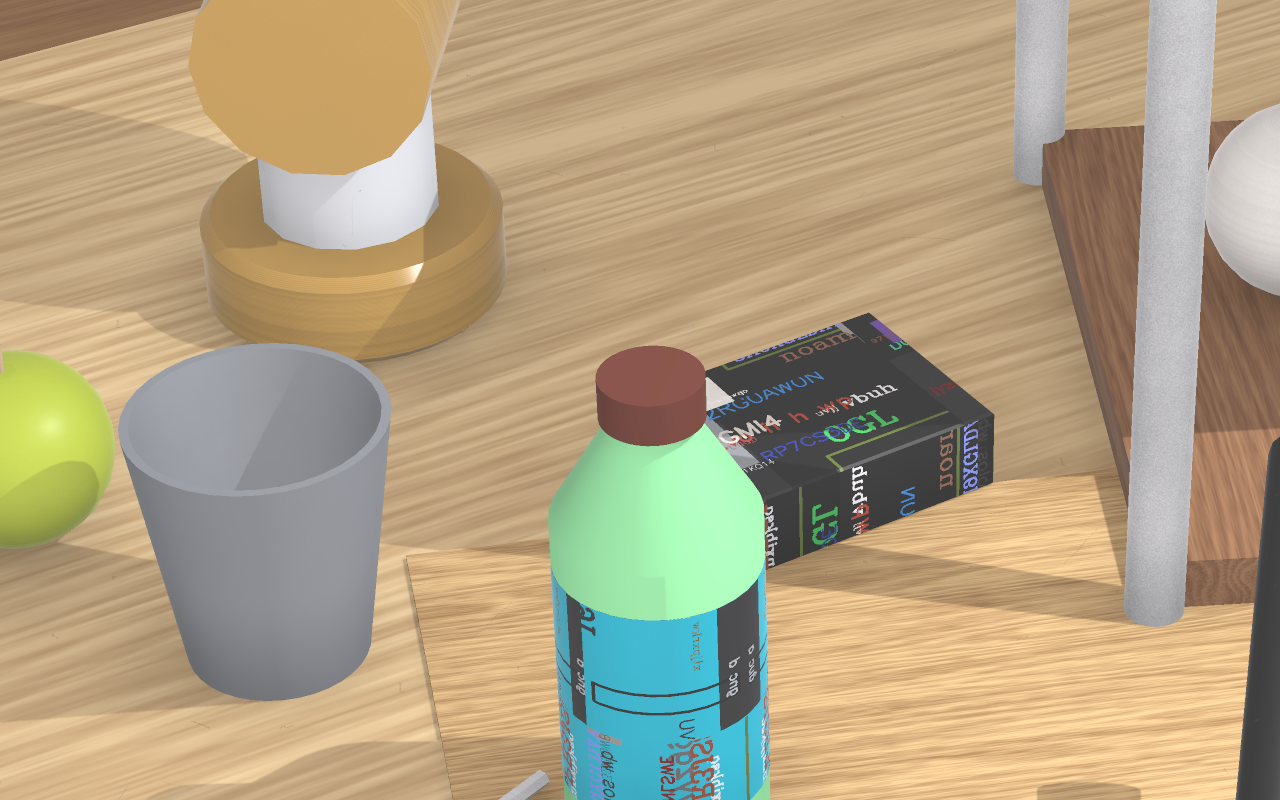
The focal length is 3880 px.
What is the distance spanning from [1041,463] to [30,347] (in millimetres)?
357

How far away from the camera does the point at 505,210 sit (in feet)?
4.674

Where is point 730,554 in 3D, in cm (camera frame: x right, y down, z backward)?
(2.5, 4.2, -106.1)

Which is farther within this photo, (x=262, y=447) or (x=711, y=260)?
(x=711, y=260)

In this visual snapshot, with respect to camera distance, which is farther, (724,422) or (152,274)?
(152,274)

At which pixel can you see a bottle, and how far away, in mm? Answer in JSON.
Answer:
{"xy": [659, 597], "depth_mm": 1059}

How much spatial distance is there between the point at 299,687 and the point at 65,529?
110 millimetres

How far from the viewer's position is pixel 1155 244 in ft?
3.691

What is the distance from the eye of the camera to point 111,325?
136.9 cm

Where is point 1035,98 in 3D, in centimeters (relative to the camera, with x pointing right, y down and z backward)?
(14.3, -10.9, -140.3)

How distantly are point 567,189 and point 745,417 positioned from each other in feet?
0.689

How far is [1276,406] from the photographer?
1267mm

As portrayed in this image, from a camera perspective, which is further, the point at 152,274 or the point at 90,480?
the point at 152,274

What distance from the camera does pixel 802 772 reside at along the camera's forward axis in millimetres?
1147

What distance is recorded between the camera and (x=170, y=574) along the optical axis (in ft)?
3.836

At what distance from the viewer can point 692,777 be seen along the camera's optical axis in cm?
109.5

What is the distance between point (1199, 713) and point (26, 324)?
453 mm

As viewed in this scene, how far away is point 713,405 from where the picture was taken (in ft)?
4.131
